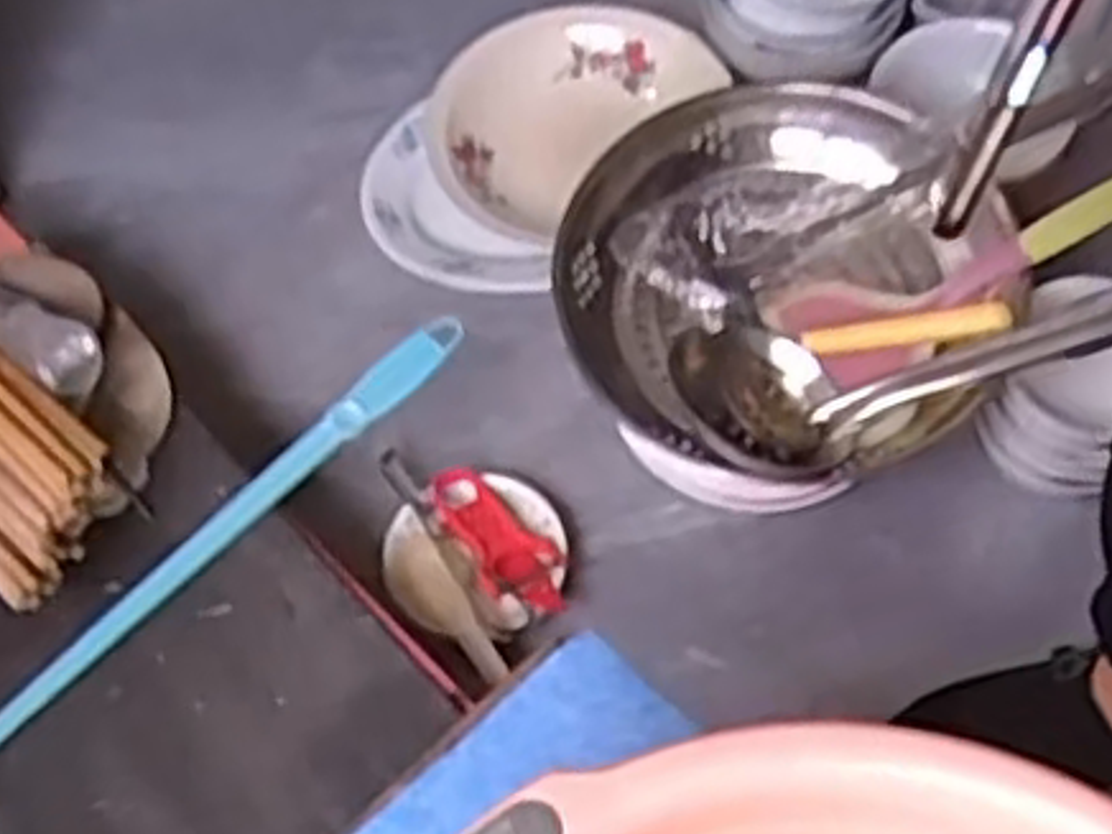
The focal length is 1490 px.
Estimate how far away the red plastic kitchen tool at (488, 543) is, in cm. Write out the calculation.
Edge pixels: (432, 479), (562, 608)
Physical span across the view ≈ 11.9 cm
Span in the image = √((562 − 432)² + (608 − 479)²) = 183 px
Depth = focal length × physical span / span in the image = 1490 × 11.9 / 183 = 96.9 cm
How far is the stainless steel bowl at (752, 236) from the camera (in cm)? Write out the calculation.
Edge pixels: (551, 263), (953, 263)
Physical span across the view ≈ 25.3 cm
Span in the image = 953 − 551 = 402 px
Depth = focal length × physical span / span in the image = 1490 × 25.3 / 402 = 93.8 cm
